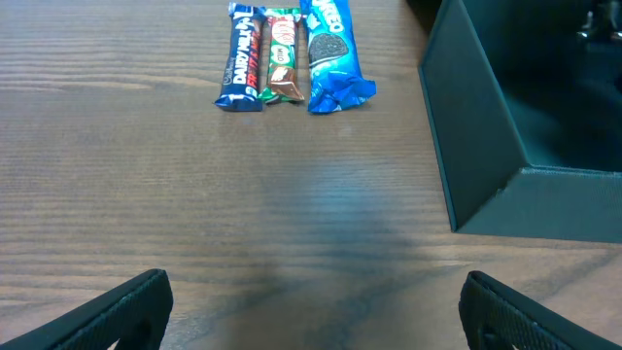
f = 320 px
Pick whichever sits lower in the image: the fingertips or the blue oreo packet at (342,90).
the fingertips
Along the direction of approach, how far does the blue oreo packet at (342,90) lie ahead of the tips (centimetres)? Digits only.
18.9
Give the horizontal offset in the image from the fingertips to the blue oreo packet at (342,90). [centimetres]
2.4 to the right
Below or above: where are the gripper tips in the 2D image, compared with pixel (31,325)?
above
